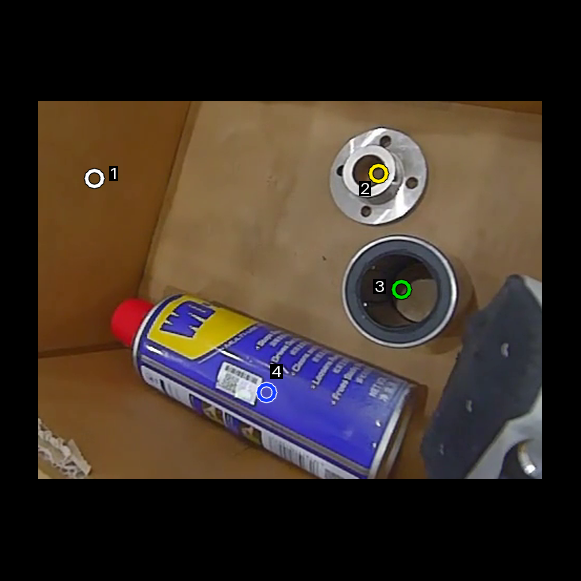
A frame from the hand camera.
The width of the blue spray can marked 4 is 6.2 centimeters.
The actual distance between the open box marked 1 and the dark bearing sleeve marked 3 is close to 19.7 centimeters.
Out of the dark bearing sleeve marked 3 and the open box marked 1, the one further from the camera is the open box.
